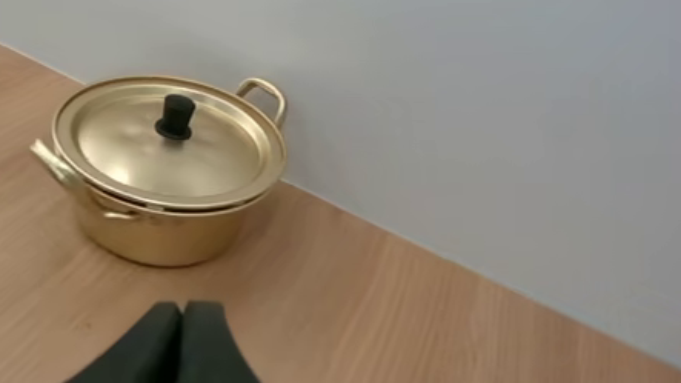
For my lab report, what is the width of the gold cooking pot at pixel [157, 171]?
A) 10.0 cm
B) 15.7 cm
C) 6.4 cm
B
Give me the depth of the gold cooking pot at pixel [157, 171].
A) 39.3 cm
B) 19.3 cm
A
